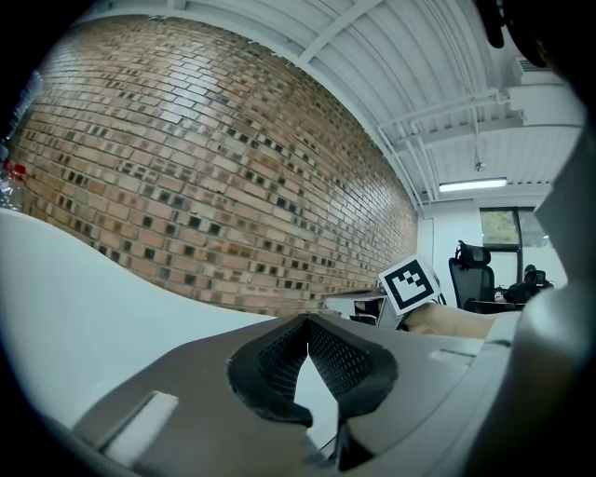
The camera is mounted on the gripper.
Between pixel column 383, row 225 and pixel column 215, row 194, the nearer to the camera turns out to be pixel column 215, row 194.
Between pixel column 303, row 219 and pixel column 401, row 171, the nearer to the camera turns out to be pixel column 303, row 219.
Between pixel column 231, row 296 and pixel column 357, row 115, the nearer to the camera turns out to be pixel column 231, row 296.
